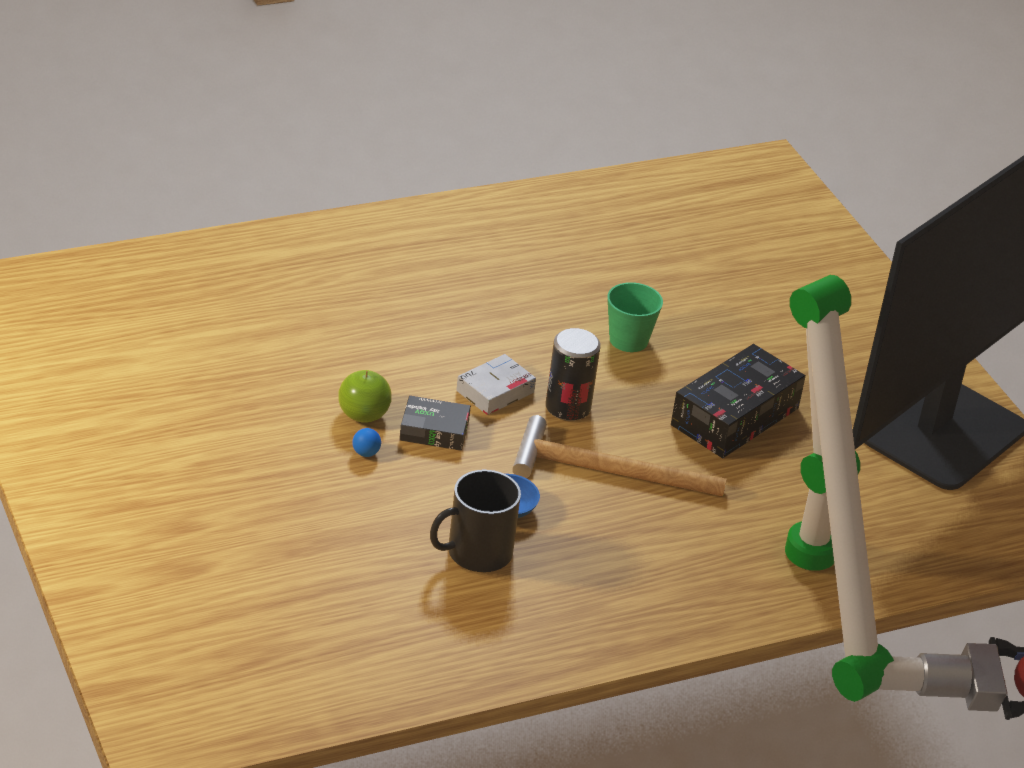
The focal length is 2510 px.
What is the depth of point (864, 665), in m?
3.06
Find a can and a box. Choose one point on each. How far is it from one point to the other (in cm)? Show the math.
Can: at (572, 374), depth ≈ 351.6 cm
Box: at (496, 384), depth ≈ 357.7 cm
Difference across the image ≈ 10.8 cm
Depth difference = 357.7 - 351.6 = 6.1 cm
Total distance = sqrt(difference across the image^2 + depth difference^2) = sqrt(10.8^2 + 6.1^2) = 12.4 cm
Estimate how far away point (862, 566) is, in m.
3.11
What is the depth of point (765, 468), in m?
3.53
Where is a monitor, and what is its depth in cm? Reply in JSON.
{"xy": [944, 329], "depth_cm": 342.4}
